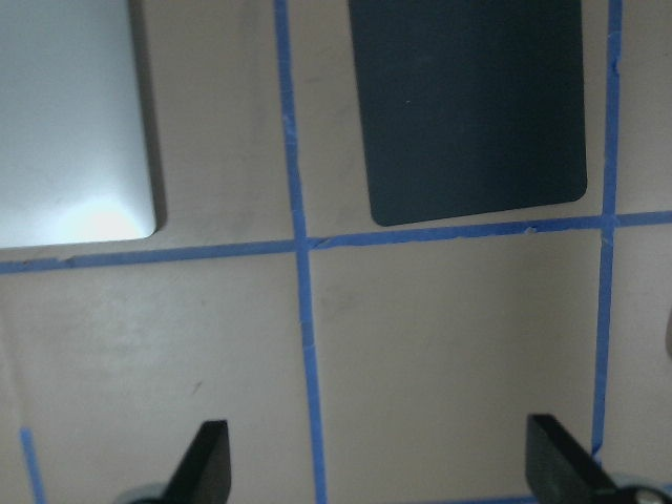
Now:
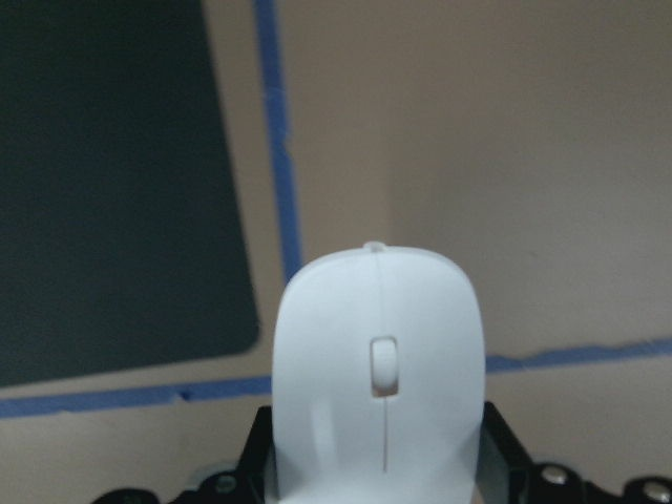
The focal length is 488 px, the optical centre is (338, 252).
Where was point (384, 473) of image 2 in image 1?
out of view
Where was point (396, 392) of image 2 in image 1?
out of view
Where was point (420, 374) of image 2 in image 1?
out of view
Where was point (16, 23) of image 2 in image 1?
out of view
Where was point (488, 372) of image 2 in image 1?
out of view
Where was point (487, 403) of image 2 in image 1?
on the gripper
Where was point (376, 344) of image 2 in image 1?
out of view
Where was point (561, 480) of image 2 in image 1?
on the gripper
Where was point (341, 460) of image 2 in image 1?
out of view
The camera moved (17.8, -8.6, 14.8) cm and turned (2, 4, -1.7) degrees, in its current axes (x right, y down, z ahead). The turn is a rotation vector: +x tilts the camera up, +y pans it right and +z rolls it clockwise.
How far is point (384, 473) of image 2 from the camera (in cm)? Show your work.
Match in image 1: out of view, so can't triangulate
Depth ≈ 13.5 cm
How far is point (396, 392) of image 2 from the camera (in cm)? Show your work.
Match in image 1: out of view, so can't triangulate
Depth ≈ 13.1 cm
